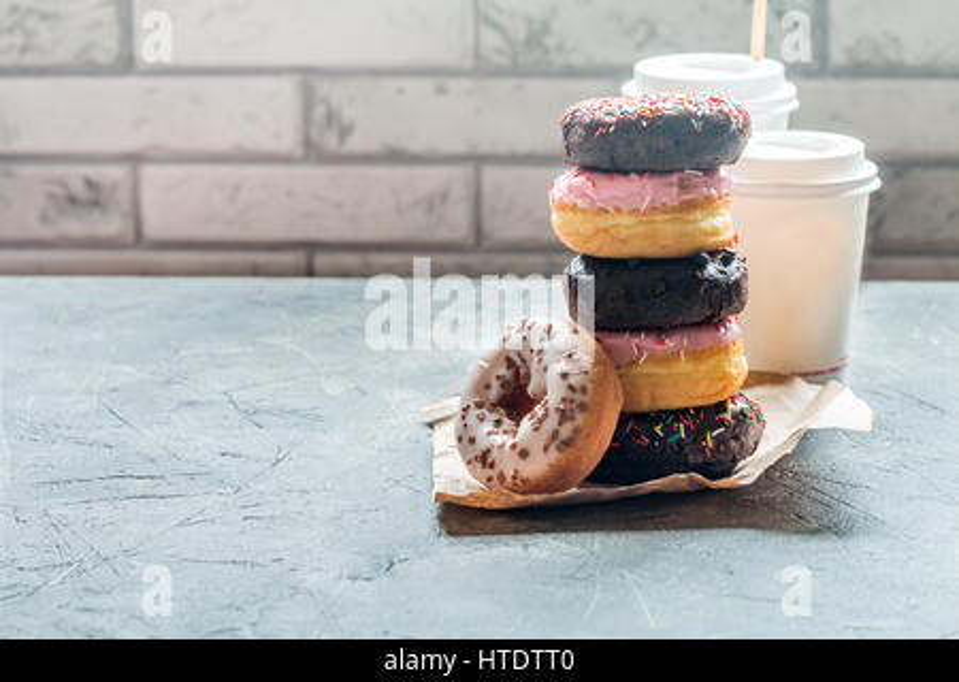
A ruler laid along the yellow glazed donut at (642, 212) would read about 7.7cm.
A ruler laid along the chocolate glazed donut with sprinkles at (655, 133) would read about 7.9cm.
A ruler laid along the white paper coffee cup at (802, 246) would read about 12.0cm.
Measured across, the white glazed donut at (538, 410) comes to 7.6cm.
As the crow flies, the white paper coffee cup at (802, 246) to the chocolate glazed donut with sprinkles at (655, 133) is 17.0cm.
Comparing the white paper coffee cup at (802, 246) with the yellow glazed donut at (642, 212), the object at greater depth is the white paper coffee cup.
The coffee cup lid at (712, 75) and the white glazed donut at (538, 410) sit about 25.9cm from each other.
